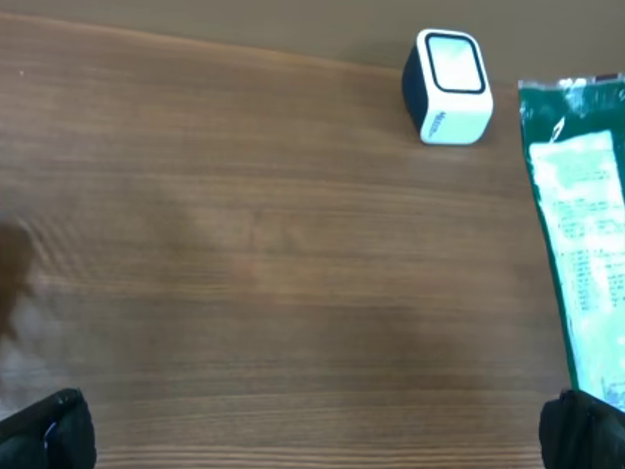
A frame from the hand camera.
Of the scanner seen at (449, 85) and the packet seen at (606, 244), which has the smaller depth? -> the packet
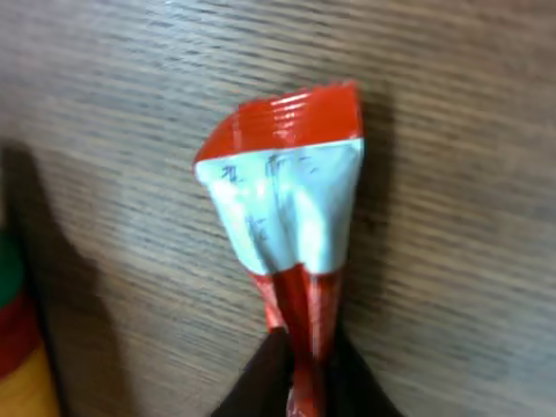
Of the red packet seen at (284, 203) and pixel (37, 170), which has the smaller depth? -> the red packet seen at (284, 203)
